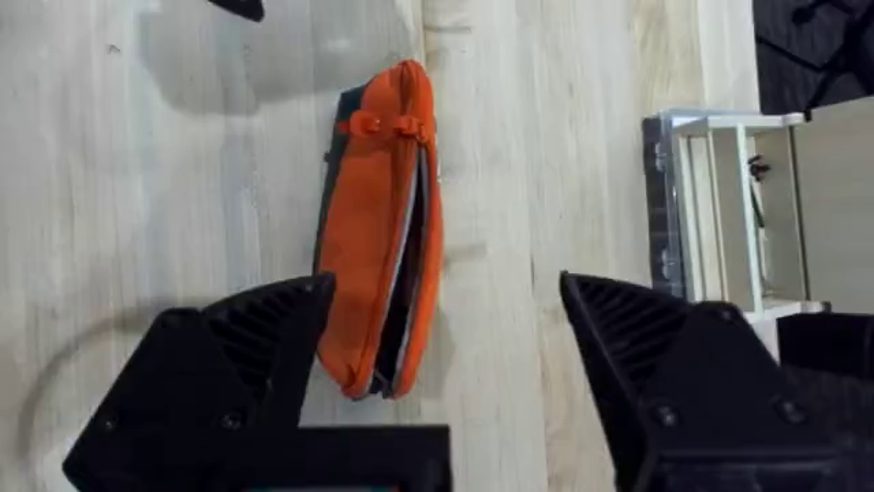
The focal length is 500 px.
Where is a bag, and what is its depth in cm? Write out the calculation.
Location: (383, 234)
Opposite edges: (368, 394), (393, 65)
Span in the image = sqrt((393 - 368)^2 + (394 - 65)^2) = 330 px
Real span ≈ 22.5 cm
Depth = focal length * real span / span in the image = 500 * 22.5 / 330 = 34.1 cm
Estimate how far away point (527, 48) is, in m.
0.457
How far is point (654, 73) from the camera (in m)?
0.515
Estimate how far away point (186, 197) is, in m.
0.347
